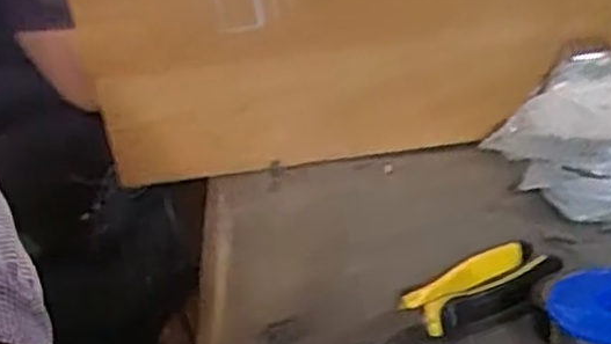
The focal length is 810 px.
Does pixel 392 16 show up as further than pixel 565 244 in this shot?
Yes

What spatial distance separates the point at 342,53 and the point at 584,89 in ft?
0.673

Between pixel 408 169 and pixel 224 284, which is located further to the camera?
pixel 408 169

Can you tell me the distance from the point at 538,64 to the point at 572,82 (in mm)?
111

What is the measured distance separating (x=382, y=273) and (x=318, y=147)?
0.803 ft

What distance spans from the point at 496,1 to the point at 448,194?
180mm

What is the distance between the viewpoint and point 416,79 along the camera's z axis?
71.3cm

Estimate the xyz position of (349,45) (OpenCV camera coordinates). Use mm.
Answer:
(37, -104, 677)

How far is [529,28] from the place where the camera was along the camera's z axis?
762 millimetres

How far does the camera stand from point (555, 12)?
0.765 metres

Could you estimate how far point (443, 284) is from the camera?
0.498 metres

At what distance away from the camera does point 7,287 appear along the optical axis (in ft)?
0.785

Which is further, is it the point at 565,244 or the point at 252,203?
the point at 252,203

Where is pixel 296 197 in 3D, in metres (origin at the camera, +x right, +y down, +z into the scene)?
(-0.008, 0.022, 0.703)

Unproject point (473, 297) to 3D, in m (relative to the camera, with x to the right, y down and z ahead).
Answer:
(0.102, 0.076, 0.482)

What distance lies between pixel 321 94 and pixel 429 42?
0.347 ft

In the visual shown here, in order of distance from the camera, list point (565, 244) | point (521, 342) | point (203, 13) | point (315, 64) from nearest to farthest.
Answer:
point (521, 342)
point (565, 244)
point (203, 13)
point (315, 64)

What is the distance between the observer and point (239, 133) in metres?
0.753

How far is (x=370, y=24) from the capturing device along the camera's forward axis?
684 mm

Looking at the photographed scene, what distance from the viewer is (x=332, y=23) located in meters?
0.656

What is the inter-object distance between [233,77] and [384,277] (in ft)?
0.743

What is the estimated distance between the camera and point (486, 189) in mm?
669

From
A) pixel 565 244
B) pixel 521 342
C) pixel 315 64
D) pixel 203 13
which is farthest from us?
pixel 315 64
